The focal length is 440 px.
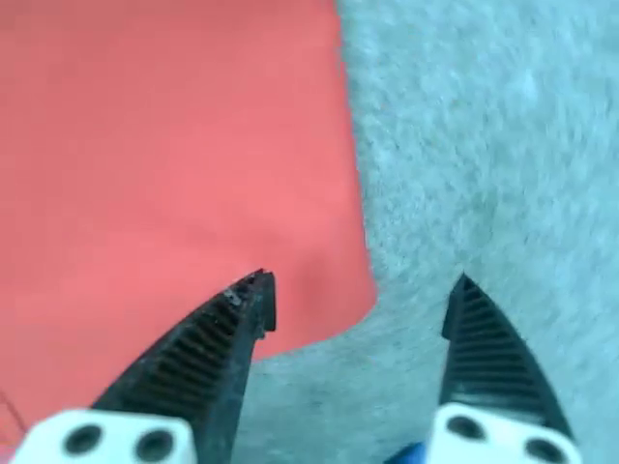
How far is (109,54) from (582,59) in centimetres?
20.1

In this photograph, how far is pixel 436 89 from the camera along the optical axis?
7.37 inches

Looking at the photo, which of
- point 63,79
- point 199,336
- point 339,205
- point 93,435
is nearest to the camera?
point 93,435

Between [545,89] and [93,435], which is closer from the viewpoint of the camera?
[93,435]

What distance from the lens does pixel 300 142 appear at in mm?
178

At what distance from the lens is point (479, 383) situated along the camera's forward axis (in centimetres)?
8.7

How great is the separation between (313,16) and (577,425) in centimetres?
29.1

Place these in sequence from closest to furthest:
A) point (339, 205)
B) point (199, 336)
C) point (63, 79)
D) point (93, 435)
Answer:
point (93, 435) → point (199, 336) → point (63, 79) → point (339, 205)

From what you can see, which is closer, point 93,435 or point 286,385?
point 93,435

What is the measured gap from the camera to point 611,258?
24.0 centimetres

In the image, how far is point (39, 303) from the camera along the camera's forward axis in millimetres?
175

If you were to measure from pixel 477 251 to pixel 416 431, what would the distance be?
0.355 ft

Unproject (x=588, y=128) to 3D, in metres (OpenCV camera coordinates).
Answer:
(0.136, -0.047, 0.211)

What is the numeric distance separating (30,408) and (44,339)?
3.4 centimetres

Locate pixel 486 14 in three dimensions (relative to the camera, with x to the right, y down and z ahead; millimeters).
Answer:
(76, -88, 184)

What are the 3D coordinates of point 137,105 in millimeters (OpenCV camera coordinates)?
(-61, -44, 161)

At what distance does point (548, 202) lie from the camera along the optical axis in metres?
0.22

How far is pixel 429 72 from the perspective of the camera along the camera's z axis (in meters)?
0.18

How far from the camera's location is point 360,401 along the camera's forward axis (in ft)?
0.75

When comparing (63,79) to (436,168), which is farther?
(436,168)

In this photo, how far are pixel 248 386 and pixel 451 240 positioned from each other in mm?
120

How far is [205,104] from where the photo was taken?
16.6cm

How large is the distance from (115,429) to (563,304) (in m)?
0.24
